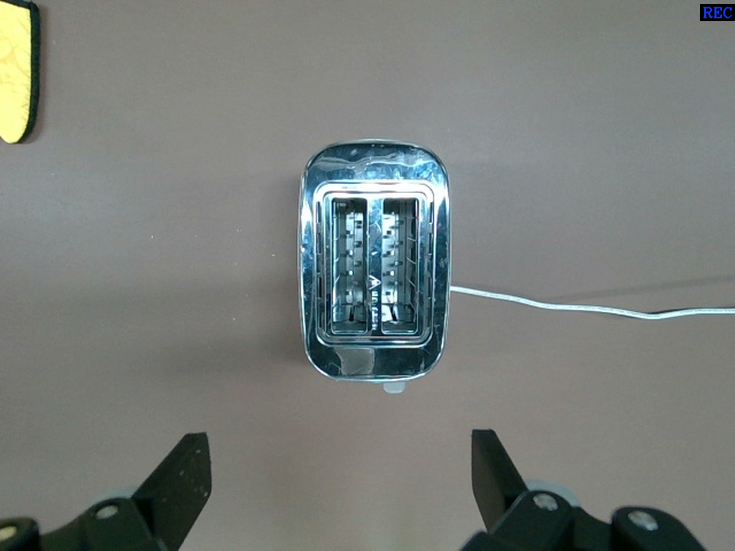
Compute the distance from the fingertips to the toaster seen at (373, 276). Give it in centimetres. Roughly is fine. 30 centimeters
